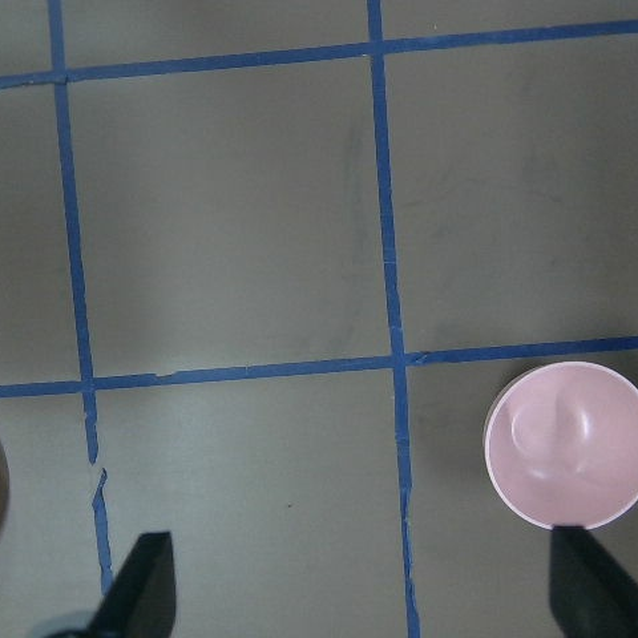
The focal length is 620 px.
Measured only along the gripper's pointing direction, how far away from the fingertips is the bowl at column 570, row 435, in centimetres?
31.5
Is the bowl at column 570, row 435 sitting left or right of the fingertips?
right
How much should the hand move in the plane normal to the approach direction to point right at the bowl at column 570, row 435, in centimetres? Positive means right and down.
18.6, 6.4
